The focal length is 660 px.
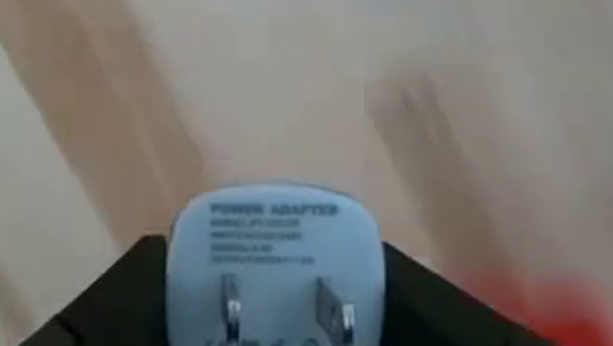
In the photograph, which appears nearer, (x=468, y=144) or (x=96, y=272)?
(x=96, y=272)

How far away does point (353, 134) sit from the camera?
0.695 ft

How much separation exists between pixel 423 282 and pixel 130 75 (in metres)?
0.130

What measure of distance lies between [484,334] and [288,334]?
24 mm

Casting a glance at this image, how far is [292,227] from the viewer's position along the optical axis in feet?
0.280

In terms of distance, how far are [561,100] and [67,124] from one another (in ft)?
0.518

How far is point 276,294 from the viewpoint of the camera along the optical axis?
0.279ft

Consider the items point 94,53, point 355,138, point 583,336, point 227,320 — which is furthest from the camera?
point 583,336

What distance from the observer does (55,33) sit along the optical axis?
0.186m

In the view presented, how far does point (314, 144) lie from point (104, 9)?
77 mm

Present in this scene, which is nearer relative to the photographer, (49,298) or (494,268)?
(49,298)

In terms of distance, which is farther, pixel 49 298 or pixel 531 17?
pixel 531 17

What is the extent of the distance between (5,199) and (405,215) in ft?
0.414

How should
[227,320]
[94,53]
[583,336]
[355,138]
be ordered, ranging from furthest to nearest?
[583,336]
[355,138]
[94,53]
[227,320]

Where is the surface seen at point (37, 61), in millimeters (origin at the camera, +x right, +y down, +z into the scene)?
(-80, -33, 186)

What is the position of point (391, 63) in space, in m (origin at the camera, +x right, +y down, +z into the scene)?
(0.026, -0.034, 0.212)

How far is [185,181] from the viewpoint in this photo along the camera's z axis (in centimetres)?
20.1

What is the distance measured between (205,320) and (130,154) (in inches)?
4.81

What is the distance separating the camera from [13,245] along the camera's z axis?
0.191 m

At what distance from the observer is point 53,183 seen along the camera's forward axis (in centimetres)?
19.2

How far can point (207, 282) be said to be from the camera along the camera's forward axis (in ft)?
0.273

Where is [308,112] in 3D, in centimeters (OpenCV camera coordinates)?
(0.0, -1.9, 20.8)

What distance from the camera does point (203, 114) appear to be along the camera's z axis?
0.200m
